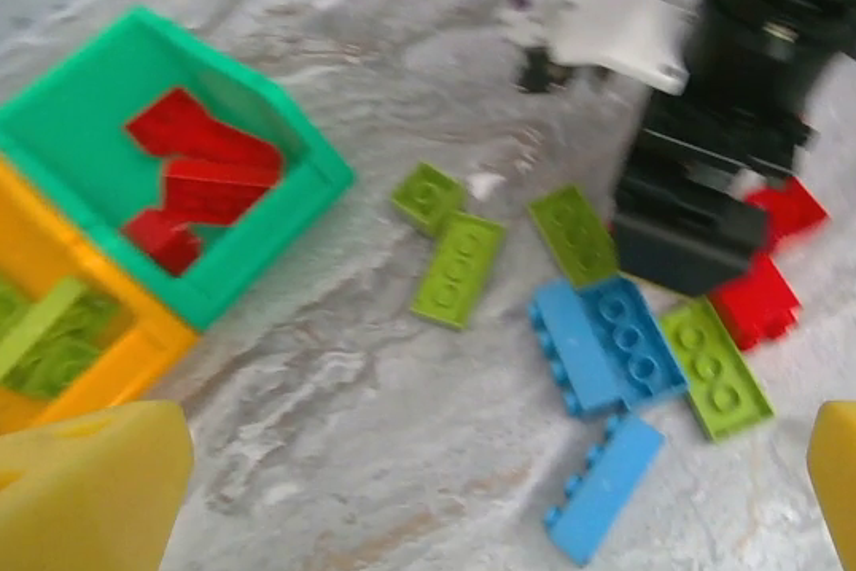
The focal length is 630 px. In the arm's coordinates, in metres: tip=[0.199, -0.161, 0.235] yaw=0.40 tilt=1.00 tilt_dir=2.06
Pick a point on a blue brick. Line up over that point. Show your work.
Blue brick: at (606, 490)
Where the gripper would land: (563, 530)
Offset right in the picture ~ 0.018 m
Offset up in the picture ~ 0.015 m
Picture right, in the arm's axes = (cos(yaw), sin(yaw)) = (cos(0.40), sin(0.40)) = (0.921, 0.389)
Picture up, in the arm's axes = (-sin(yaw), cos(yaw)) = (-0.389, 0.921)
Move = offset right * picture right + offset up * picture up = 0.018 * (0.921, 0.389) + 0.015 * (-0.389, 0.921) = (0.011, 0.021) m
Goal = tip + move = (0.199, -0.161) + (0.011, 0.021) = (0.210, -0.140) m
Length of the move = sqrt(0.011**2 + 0.021**2) = 0.024 m
Lined up already (within 0.02 m)? 0.024 >= 0.02, so no
